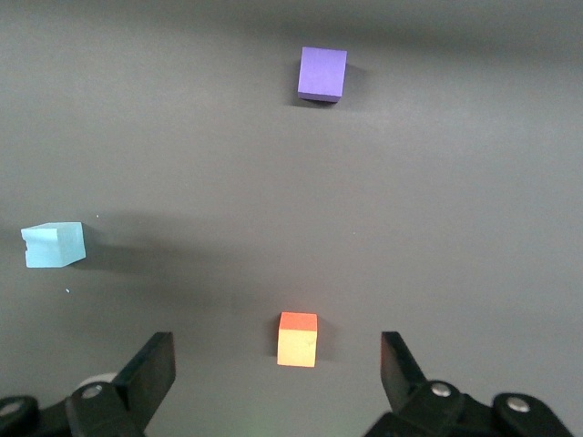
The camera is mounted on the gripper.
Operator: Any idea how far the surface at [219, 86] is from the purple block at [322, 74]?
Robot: 166 mm
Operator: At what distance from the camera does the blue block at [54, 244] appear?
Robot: 543 mm
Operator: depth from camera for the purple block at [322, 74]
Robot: 481 mm
